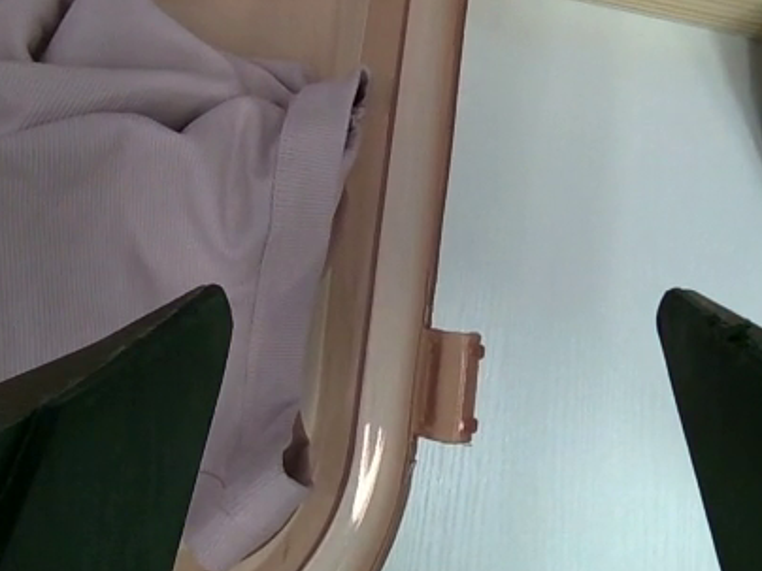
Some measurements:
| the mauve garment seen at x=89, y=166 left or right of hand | left |
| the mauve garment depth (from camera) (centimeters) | 25.2 |
